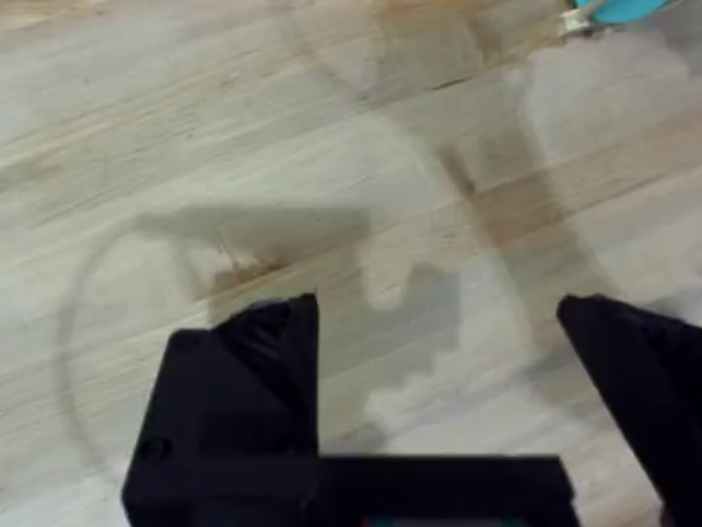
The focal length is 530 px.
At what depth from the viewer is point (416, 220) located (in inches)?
16.85

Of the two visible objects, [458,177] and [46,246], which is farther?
[458,177]

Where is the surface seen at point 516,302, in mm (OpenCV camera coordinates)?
(135, 32, 444)

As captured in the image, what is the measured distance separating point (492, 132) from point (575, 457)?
10.89 inches

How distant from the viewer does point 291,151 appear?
40.9 centimetres

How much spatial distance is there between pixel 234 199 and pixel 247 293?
7.2 cm

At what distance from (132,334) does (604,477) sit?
40.0cm

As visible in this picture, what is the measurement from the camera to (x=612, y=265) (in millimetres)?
462

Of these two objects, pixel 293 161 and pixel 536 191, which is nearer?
pixel 293 161

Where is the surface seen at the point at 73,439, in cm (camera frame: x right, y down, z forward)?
(-20.1, 12.8, 37.3)

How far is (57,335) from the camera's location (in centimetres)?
37.2

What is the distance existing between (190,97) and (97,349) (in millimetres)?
198

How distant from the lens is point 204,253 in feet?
1.293

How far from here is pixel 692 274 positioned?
0.477 metres

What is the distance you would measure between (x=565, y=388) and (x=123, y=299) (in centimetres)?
35.9

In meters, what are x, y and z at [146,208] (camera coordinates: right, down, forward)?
(-0.151, -0.041, 0.386)

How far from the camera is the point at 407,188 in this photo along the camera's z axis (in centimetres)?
42.7

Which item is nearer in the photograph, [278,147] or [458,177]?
[278,147]

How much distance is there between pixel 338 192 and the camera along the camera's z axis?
0.416 m

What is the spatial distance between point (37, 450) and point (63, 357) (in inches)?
2.67

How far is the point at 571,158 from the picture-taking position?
1.496 ft
